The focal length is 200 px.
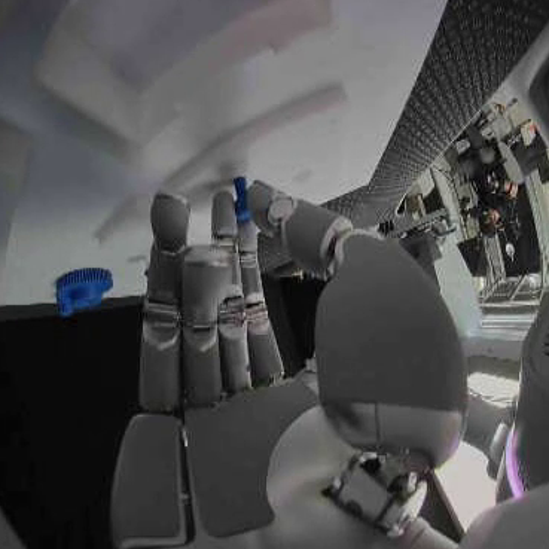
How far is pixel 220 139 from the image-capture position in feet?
0.289

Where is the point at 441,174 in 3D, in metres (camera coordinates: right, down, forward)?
(2.118, -1.013, 1.868)

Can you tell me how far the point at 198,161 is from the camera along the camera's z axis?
96mm

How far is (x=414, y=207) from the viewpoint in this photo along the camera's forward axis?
1.129 m

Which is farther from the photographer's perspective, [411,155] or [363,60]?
[411,155]

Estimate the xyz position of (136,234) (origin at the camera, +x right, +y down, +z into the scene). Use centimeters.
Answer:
(-10.7, -2.4, 13.2)

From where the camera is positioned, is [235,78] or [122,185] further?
[122,185]

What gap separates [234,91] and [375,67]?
6.9cm

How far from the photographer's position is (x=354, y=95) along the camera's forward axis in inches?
3.35

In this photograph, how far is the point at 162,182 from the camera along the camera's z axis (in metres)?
0.099

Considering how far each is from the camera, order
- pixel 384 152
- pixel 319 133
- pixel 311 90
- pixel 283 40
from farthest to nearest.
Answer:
pixel 384 152
pixel 319 133
pixel 311 90
pixel 283 40

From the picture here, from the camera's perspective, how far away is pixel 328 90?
7.8cm

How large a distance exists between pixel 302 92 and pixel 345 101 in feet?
0.096

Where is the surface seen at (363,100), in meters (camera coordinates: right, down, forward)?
(0.050, -0.080, 0.090)

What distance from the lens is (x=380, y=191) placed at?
0.276m

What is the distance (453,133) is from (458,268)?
3267mm

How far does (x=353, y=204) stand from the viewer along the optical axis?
0.972 ft

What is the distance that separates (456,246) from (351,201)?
3.205 metres

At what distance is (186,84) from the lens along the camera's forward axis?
0.056 meters

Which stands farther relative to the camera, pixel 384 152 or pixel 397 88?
pixel 384 152

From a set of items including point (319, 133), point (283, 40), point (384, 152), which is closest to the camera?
point (283, 40)

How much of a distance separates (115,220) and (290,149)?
4.73 inches

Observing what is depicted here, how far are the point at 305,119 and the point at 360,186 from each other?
16.5cm
